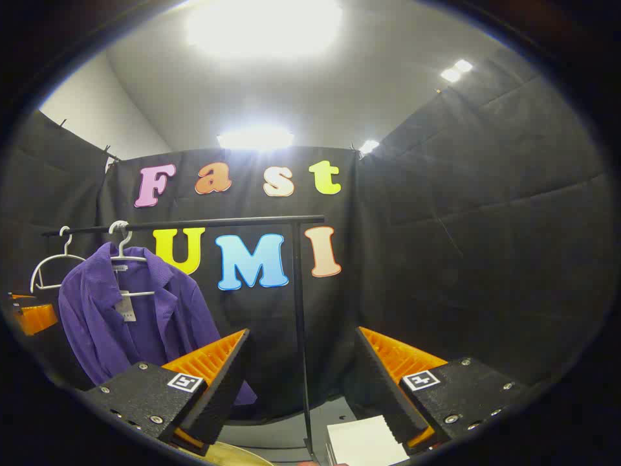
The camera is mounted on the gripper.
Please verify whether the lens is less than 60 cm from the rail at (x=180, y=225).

Yes.

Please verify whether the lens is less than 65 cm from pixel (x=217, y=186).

No.

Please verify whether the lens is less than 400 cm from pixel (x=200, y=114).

Yes.

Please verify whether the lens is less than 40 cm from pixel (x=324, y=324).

No.

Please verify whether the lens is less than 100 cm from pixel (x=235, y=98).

No.

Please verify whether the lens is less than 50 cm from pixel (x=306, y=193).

No.

